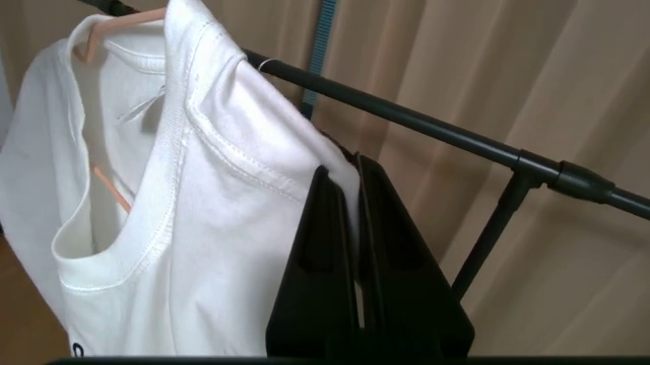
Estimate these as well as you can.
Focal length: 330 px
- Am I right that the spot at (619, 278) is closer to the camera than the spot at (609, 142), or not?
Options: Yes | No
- No
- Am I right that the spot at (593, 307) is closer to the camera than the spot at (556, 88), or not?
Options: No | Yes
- No
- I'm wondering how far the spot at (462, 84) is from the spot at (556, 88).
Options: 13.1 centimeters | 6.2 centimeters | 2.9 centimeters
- 13.1 centimeters
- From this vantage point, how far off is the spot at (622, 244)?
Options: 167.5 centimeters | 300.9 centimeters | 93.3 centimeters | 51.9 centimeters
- 51.9 centimeters
